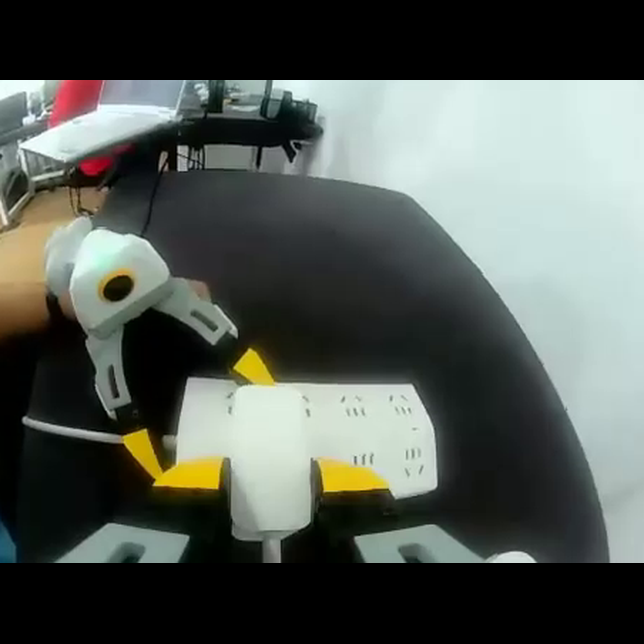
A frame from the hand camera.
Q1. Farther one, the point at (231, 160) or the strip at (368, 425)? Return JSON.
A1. {"estimate": "point at (231, 160)"}

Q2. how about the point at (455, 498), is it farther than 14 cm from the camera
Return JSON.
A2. {"estimate": true}

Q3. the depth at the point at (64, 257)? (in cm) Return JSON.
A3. {"estimate_cm": 14.1}

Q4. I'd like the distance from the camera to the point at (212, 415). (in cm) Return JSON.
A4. {"estimate_cm": 19.2}

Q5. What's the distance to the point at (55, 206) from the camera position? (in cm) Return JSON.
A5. {"estimate_cm": 149.4}

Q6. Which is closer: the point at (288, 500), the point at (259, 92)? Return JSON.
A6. {"estimate": "point at (288, 500)"}

